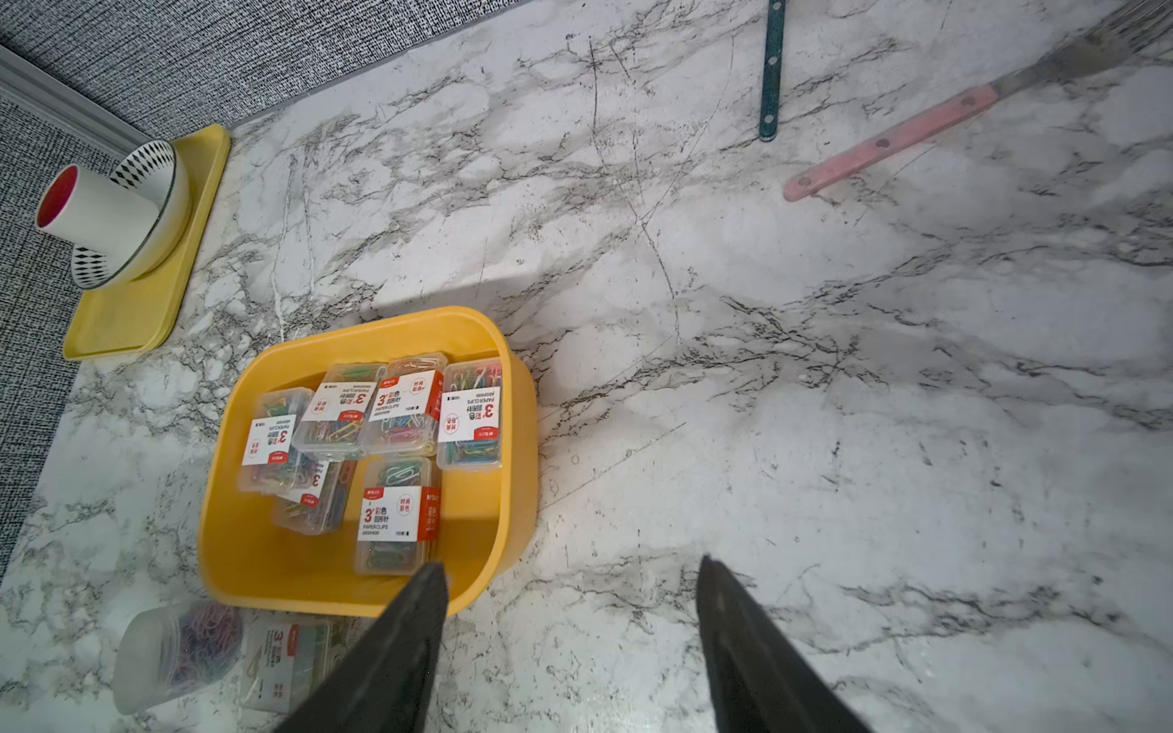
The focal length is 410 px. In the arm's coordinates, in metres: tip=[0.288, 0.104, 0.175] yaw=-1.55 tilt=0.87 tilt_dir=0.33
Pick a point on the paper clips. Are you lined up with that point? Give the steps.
Paper clips: at (398, 515)
Going straight down, the gripper lands at: (668, 548)
Error right in the picture: about -0.175 m
Error up in the picture: about 0.017 m
Picture right, in the arm's axes = (cos(yaw), sin(yaw)) = (cos(-1.55), sin(-1.55)) = (0.021, -1.000)
Picture up, in the arm's axes = (-sin(yaw), cos(yaw)) = (1.000, 0.021)
Move = error right * picture right + error up * picture up = -0.175 * (0.021, -1.000) + 0.017 * (1.000, 0.021) = (0.013, 0.175) m
New position = tip + move = (0.288, 0.104) + (0.013, 0.175) = (0.301, 0.279) m
Length of the move = sqrt(0.013^2 + 0.175^2) = 0.175 m
Lined up (within 0.02 m)? 0.175 >= 0.02, so no
